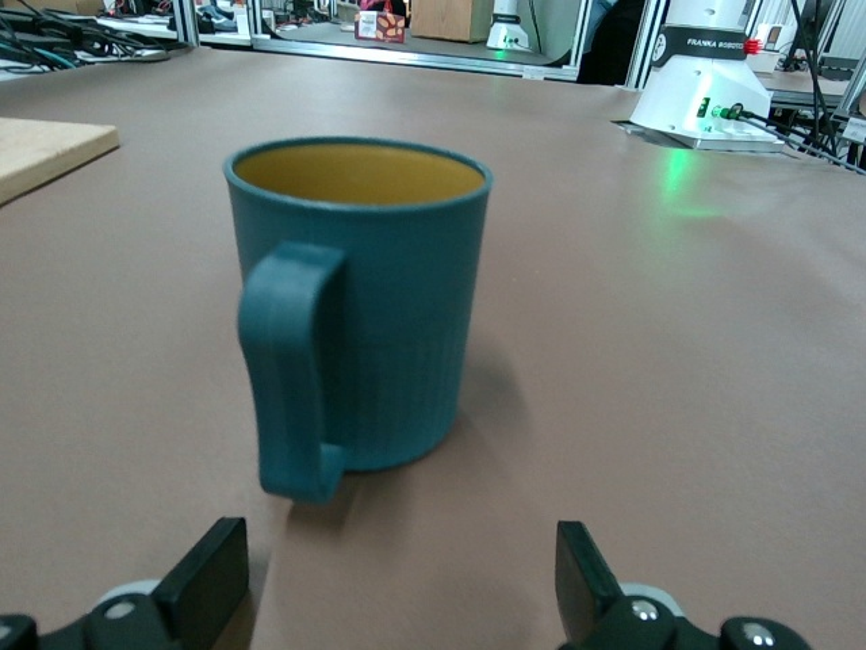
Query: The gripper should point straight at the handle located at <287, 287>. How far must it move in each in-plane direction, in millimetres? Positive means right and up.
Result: [-24, +76]
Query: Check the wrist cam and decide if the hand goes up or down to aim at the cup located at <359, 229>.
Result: up
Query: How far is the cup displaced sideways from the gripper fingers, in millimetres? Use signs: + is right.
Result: -9
